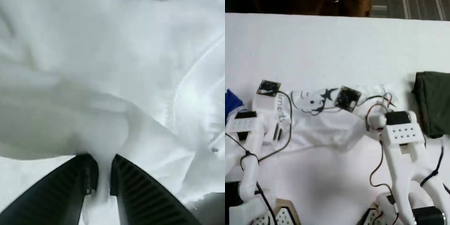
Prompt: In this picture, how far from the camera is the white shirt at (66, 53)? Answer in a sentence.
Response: The depth of the white shirt at (66, 53) is 155 millimetres.

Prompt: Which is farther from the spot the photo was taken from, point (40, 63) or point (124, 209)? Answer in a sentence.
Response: Between point (124, 209) and point (40, 63), the one that lies farther from the camera is point (40, 63).

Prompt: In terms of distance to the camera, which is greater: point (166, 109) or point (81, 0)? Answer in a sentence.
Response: Of the pair point (166, 109) and point (81, 0), the one farther out is point (166, 109).

